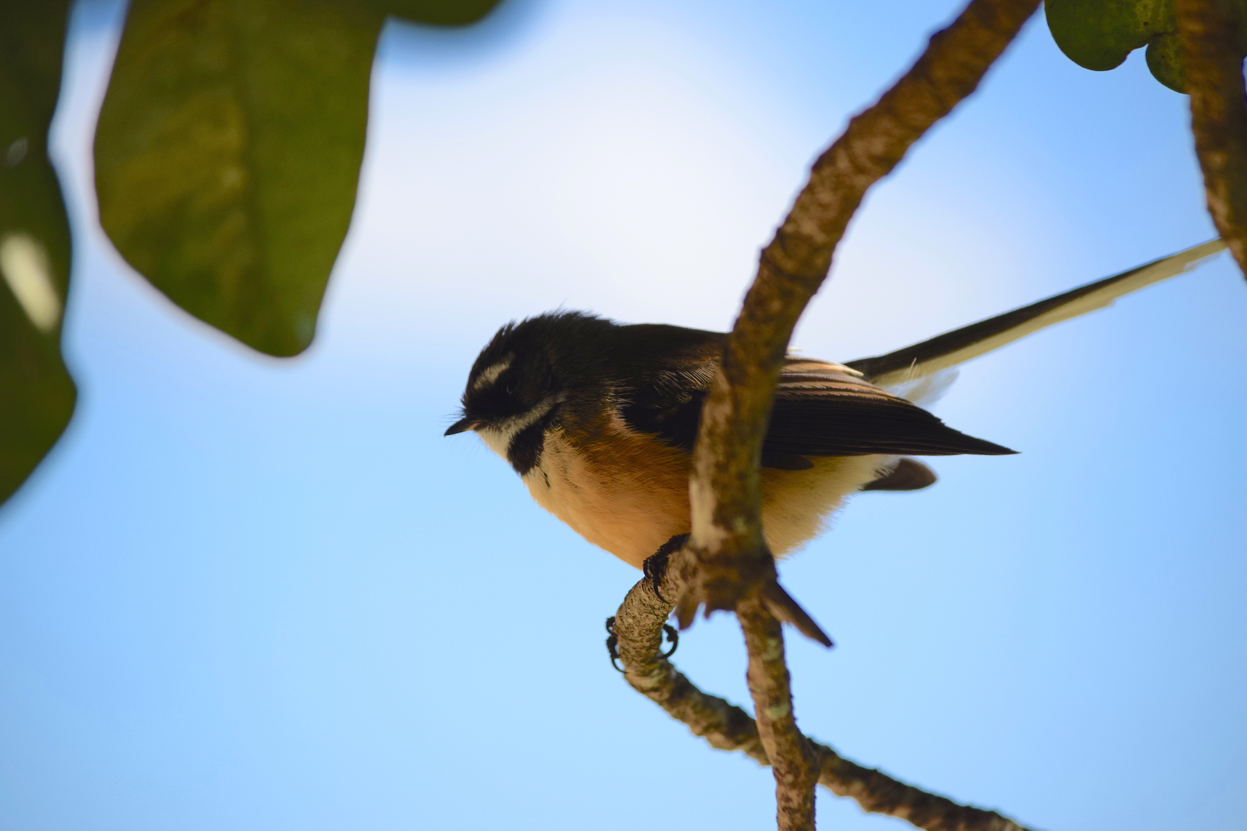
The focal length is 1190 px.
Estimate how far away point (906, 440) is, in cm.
20.4
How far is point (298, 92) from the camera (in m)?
0.11
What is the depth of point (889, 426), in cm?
20.7
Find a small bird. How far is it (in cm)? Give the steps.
Location: (657, 390)
Opposite edges: (445, 433), (1218, 247)
Apparent size = √((1218 − 445)² + (433 − 247)²) = 795 px
Real size ≈ 14.5 cm
Distance = focal length × real size / apparent size = 1190 × 14.5 / 795 = 21.7 cm
